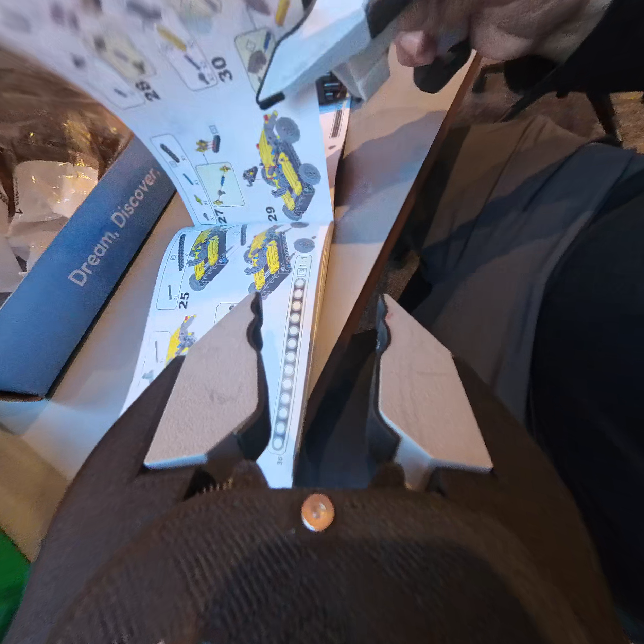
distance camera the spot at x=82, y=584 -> 4.4 cm
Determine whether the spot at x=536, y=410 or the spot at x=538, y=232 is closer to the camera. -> the spot at x=536, y=410
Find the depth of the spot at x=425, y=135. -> 24.2 cm
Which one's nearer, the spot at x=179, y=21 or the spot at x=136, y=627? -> the spot at x=136, y=627
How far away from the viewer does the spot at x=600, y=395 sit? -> 16.8 cm
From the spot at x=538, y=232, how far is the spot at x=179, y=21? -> 31.2 cm
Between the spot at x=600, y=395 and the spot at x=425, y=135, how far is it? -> 23.5 cm
